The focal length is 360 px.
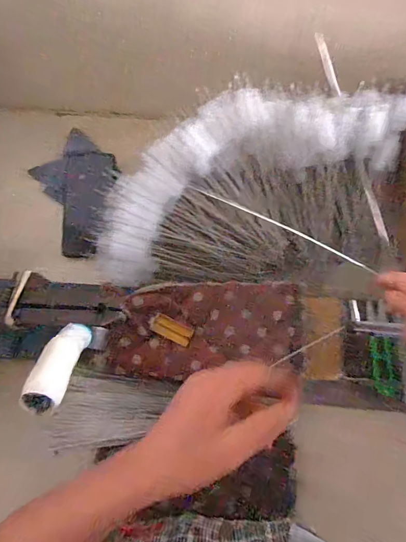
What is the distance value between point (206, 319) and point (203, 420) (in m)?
0.18

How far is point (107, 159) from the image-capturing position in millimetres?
581

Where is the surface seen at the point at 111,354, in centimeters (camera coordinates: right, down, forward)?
(-11.1, 10.1, 43.7)

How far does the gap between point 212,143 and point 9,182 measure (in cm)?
47.4

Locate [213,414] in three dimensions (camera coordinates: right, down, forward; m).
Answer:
(0.008, 0.106, 0.264)

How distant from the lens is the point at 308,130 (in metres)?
0.43

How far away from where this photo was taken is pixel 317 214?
48.3 centimetres

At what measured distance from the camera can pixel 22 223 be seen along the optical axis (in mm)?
708

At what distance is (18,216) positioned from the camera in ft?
2.31

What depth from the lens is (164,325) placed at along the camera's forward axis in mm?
440

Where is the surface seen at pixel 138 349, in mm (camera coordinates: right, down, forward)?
(-79, 96, 439)

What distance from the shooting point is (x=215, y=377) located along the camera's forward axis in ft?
0.89

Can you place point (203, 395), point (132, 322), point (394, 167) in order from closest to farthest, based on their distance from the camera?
point (203, 395) → point (132, 322) → point (394, 167)

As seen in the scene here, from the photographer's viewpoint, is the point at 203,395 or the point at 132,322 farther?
the point at 132,322

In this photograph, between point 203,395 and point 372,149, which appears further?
point 372,149

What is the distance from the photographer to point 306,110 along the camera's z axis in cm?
42.1

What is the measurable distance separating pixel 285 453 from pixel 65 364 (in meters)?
0.30

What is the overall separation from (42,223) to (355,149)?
585mm

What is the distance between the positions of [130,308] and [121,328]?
0.03 metres

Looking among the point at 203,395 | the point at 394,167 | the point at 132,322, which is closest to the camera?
the point at 203,395

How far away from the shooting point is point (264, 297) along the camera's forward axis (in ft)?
1.48

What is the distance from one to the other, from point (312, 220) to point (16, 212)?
561 millimetres

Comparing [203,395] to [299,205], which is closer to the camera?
[203,395]
